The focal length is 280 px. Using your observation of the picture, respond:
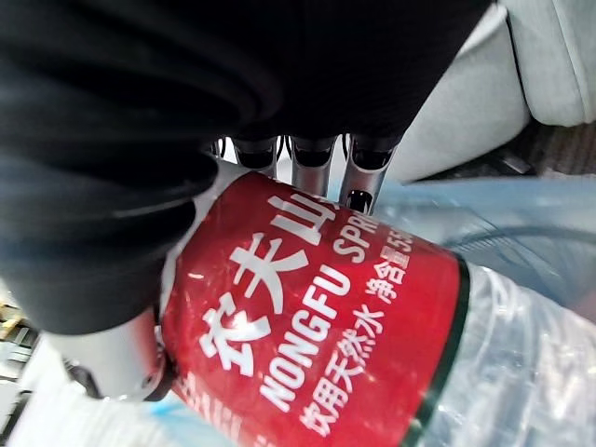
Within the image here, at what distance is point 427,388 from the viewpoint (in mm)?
72

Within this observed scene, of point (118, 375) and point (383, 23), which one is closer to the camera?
point (383, 23)

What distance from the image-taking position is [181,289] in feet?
0.282

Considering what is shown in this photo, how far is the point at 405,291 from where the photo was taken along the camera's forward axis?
0.270 feet

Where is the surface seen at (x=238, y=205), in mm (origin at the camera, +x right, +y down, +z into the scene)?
(-16, -10, 92)

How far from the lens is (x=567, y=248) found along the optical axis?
7.16 inches

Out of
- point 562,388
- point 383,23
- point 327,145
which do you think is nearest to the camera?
point 383,23

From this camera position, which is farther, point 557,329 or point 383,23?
point 557,329

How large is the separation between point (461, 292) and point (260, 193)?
69 millimetres

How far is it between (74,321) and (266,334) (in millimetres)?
45

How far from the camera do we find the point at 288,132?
76mm

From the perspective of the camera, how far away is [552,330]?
0.078m

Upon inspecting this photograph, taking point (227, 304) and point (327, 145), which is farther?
point (327, 145)

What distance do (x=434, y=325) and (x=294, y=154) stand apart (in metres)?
0.090

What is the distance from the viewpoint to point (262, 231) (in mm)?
88

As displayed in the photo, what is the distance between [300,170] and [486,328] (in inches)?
3.77

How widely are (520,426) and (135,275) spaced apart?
0.324 feet

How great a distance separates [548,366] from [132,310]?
0.106m

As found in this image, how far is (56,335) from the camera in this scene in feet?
0.213

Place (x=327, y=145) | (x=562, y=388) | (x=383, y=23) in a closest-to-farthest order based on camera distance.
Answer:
1. (x=383, y=23)
2. (x=562, y=388)
3. (x=327, y=145)

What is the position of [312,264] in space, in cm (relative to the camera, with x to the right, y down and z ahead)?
(0.7, 0.9, 8.4)

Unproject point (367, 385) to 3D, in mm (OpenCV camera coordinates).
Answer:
(20, 39, 73)

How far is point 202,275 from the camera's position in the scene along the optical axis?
8.6cm
